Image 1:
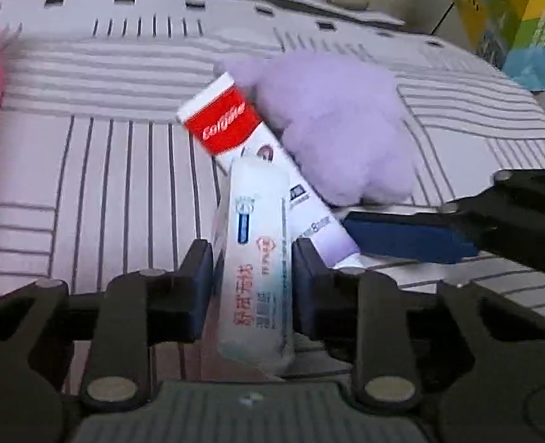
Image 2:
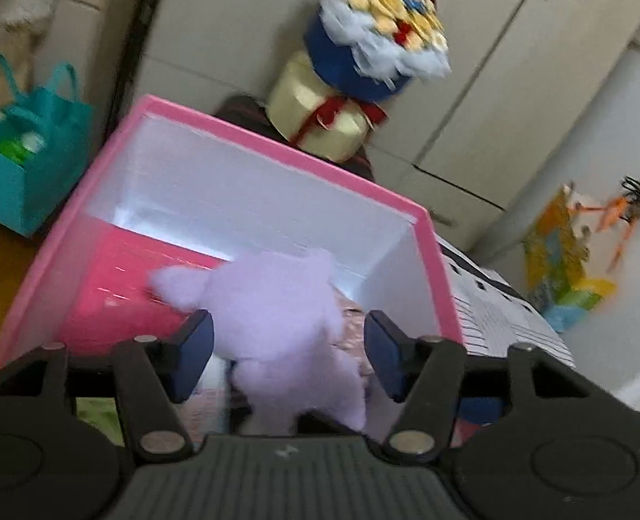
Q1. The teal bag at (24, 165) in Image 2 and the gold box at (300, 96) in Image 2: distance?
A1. 525 millimetres or so.

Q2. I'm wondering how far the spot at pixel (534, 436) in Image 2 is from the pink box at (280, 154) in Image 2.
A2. Straight line: 229 millimetres.

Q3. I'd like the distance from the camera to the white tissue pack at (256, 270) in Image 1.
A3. It's roughly 141 millimetres from the lens.

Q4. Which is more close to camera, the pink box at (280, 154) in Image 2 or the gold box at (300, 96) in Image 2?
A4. the pink box

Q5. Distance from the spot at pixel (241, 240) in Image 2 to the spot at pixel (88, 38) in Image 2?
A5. It's about 923 millimetres.

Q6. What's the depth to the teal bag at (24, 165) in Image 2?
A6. 620 millimetres or so.

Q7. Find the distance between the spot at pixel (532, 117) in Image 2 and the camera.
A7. Its depth is about 947 millimetres.

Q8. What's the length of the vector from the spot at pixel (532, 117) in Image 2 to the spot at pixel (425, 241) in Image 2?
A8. Roughly 887 millimetres.

